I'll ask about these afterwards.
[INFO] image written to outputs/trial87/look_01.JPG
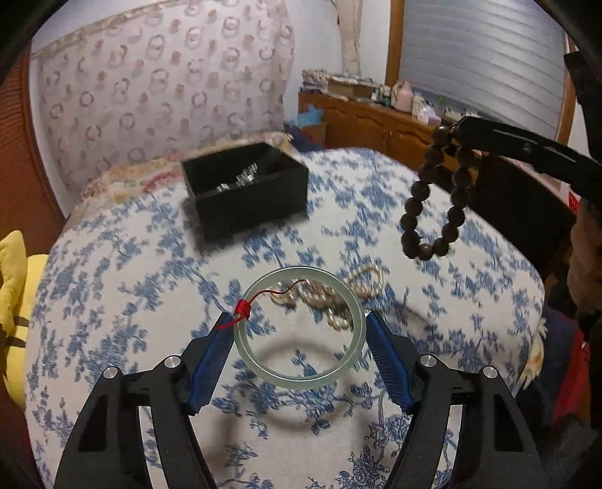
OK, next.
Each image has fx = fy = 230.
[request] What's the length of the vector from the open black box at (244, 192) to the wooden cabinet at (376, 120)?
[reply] ~1.543 meters
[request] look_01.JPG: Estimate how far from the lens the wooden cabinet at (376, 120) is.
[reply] 1.349 meters from the camera.
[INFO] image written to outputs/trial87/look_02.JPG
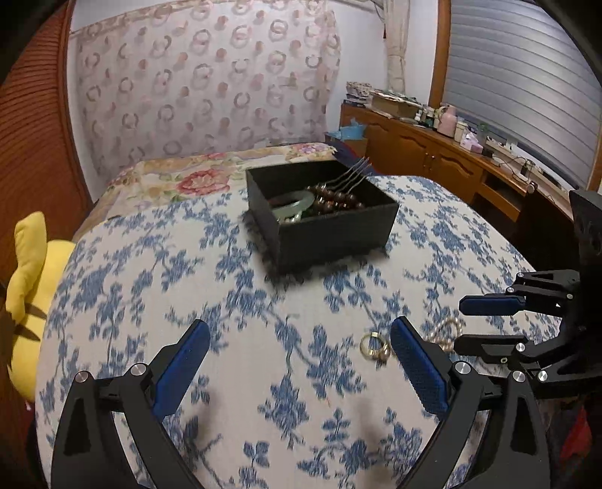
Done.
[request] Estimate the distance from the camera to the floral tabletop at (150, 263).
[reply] The depth is 0.213 meters.
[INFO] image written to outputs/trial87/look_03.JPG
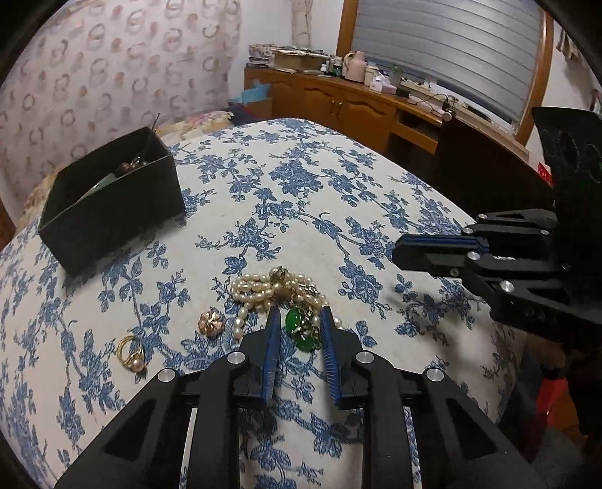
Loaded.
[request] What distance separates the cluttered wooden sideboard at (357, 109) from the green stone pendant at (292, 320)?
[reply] The distance is about 1.390 meters.
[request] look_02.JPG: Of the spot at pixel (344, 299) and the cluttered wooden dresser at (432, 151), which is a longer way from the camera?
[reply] The cluttered wooden dresser at (432, 151) is deeper.
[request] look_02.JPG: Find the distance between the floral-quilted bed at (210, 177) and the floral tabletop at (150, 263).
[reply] Straight line: 0.925 meters.
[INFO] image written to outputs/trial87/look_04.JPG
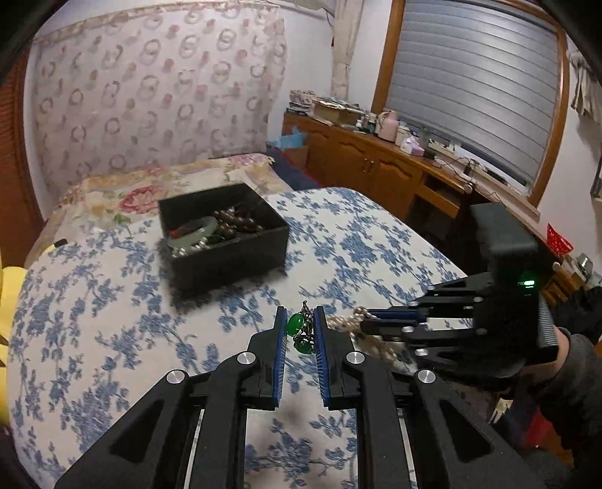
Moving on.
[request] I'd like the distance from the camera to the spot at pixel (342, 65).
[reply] Close to 1.577 meters.
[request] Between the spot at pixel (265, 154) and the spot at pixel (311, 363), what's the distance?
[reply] Estimated: 1.519 meters.
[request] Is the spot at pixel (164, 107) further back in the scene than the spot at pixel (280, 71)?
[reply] No
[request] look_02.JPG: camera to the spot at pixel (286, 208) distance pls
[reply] The depth is 0.247 meters.
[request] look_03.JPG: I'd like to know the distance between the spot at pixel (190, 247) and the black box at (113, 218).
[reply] The distance is about 0.071 meters.
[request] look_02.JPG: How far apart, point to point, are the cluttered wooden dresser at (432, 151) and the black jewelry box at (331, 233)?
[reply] It's about 1.473 meters.
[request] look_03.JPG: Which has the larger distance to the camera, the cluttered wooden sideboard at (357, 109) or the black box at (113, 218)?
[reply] The cluttered wooden sideboard is the farther one.
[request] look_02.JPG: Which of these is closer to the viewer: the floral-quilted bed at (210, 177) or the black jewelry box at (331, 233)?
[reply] Going with the black jewelry box.
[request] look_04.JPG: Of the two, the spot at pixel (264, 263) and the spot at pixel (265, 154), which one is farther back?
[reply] The spot at pixel (265, 154) is further.
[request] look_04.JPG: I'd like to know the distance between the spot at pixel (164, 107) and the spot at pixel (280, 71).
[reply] Somewhere around 1.099 meters.
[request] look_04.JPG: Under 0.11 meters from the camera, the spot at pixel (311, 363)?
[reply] No
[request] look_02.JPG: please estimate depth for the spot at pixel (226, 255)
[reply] The spot at pixel (226, 255) sits about 0.231 meters away.
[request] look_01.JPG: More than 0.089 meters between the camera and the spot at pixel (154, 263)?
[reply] Yes
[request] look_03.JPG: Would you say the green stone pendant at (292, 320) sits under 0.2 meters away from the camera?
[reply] Yes
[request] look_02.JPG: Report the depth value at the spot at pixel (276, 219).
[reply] I'd say 0.179 meters.
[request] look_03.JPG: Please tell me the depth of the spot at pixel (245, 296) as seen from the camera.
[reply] 0.136 meters or so.
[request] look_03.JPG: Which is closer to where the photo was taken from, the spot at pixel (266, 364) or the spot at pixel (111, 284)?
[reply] The nearer one is the spot at pixel (266, 364).
